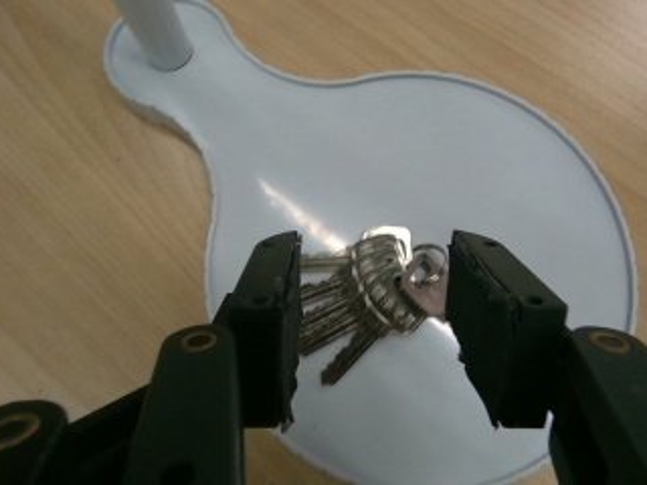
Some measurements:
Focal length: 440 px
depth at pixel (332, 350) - 7 in
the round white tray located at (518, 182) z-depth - 7 in
